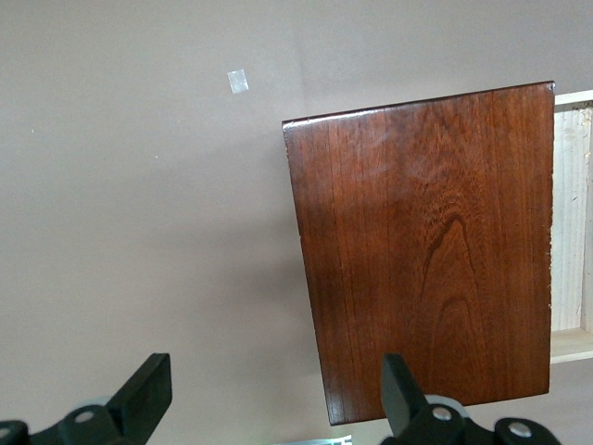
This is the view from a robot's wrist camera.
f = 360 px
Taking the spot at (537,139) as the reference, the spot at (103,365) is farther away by 28.0 cm.
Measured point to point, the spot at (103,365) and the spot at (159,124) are 42.6 cm apart.
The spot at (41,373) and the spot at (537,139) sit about 81.0 cm from each other.
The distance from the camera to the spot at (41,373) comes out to 62.2 cm.
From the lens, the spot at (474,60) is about 51.7 cm away.
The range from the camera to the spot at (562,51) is 51.6 cm.
